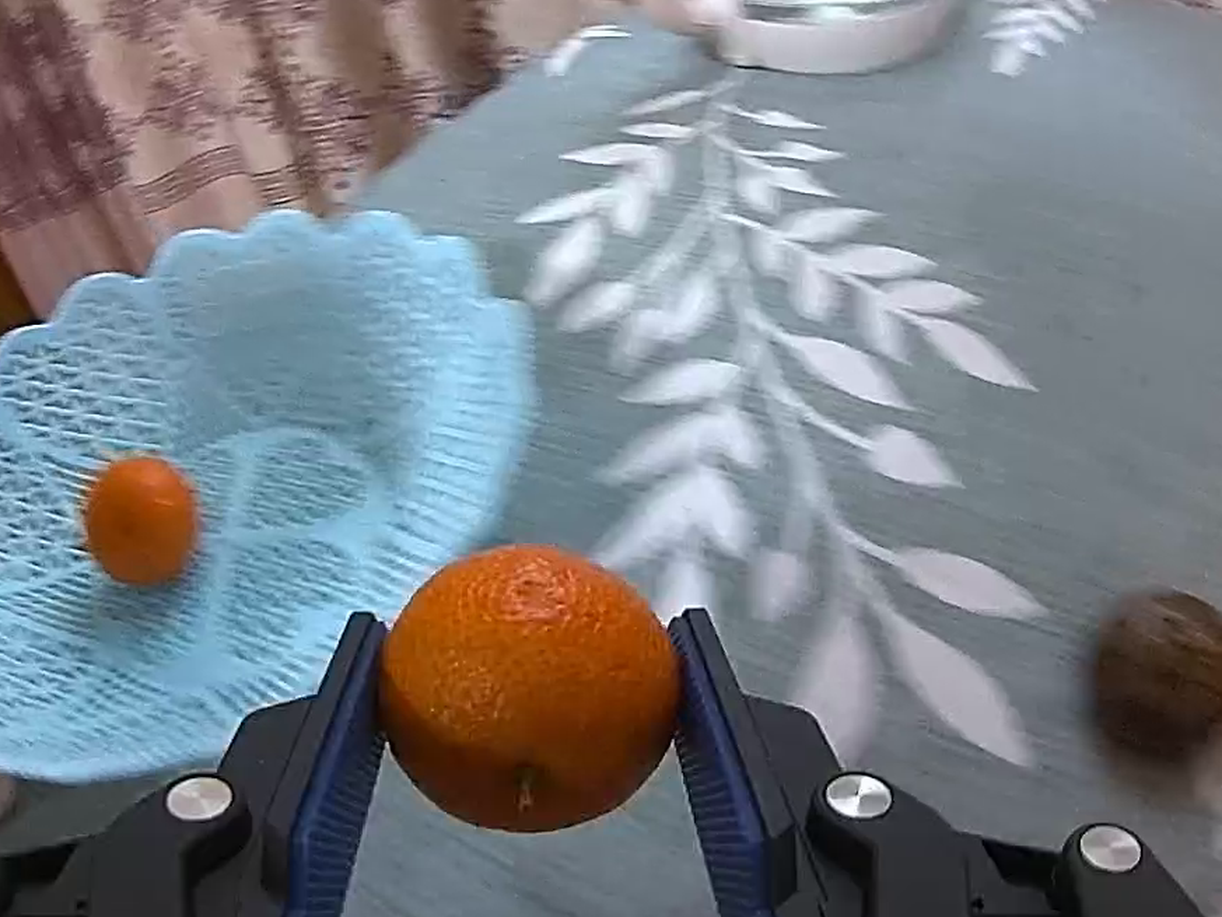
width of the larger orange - 1.5 inches
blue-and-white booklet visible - nope
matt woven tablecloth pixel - (1025, 360)
